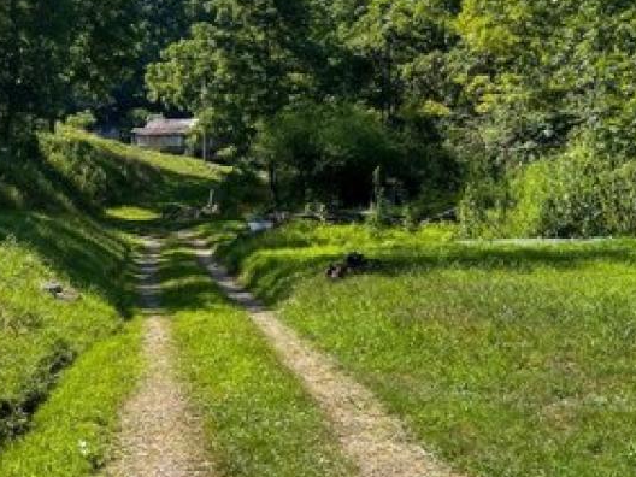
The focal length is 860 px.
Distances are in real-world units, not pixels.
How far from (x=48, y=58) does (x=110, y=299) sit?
2605 centimetres

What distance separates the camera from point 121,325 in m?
16.9

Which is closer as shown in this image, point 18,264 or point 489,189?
point 18,264

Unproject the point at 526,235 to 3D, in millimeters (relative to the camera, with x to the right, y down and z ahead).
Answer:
(6920, -126, 28617)

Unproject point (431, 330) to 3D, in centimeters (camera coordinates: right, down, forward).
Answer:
(179, 144, 1364)

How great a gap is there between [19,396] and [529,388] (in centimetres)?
631

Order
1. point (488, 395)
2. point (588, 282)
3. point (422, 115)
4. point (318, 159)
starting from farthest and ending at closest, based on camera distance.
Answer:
1. point (422, 115)
2. point (318, 159)
3. point (588, 282)
4. point (488, 395)

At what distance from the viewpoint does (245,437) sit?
9094 millimetres

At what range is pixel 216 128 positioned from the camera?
4975 cm

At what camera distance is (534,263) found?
19.3m

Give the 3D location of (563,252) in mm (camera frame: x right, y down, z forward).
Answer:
(5878, 313, 20752)

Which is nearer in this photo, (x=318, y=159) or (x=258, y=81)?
(x=318, y=159)

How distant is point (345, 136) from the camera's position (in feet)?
126

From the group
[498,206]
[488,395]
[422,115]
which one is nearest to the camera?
[488,395]

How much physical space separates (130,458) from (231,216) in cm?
3567

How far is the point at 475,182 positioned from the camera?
33.8 meters

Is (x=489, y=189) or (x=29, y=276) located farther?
(x=489, y=189)

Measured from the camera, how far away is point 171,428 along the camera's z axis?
9.71 m

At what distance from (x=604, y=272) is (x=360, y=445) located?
10137 millimetres

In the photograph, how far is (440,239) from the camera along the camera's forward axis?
28.9 metres

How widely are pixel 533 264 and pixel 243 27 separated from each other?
33.8 metres

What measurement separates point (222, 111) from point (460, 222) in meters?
21.5

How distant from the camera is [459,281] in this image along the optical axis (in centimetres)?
1722
